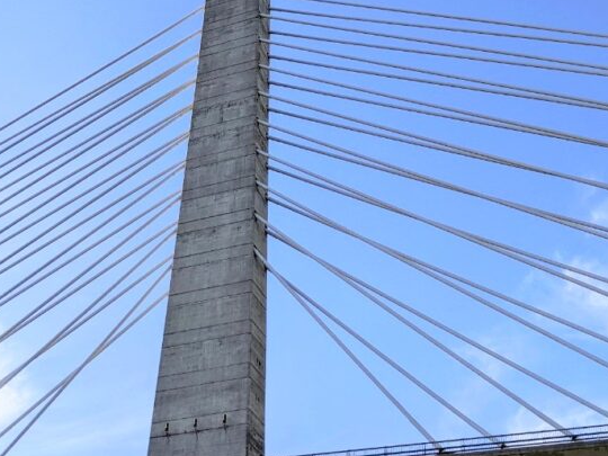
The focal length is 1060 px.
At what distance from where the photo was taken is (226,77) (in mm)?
43980

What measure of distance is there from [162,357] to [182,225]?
18.0 ft

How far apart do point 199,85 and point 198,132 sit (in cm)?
249

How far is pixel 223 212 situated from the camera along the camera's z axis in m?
40.5

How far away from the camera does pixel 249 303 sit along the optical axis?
37.9 metres

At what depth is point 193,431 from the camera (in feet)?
119

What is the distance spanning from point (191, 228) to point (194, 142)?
4.08 meters

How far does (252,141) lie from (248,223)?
12.1ft

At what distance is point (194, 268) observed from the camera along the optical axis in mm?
39742

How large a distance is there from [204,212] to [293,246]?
504 centimetres

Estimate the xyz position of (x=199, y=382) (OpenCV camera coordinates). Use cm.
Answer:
(-365, 538, 3709)

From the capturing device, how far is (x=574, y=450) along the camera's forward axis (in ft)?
102

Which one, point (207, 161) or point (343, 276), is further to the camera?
point (207, 161)

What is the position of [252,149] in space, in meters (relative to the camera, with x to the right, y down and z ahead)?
(-2.01, -3.09, 41.34)

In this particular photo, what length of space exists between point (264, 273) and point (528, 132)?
1141cm

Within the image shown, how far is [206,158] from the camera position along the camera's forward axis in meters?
42.3

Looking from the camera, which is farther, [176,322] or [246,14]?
[246,14]

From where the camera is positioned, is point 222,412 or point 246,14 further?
point 246,14

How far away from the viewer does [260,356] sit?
38095mm

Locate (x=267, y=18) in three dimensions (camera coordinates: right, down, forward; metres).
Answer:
(-1.60, -9.12, 45.77)

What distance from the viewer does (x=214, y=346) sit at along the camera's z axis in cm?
3760
